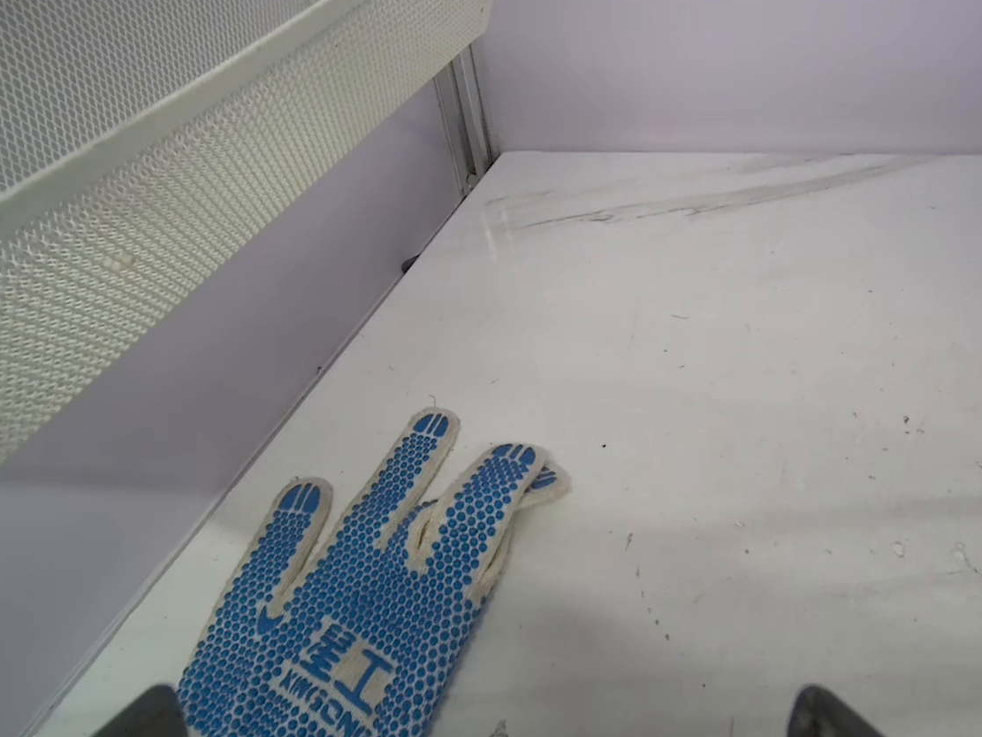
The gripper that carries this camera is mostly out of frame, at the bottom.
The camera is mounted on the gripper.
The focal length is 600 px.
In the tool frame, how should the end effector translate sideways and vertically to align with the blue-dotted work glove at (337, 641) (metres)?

left by 0.060 metres, down by 0.106 metres

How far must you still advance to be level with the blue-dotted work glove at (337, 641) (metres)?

0.110 metres

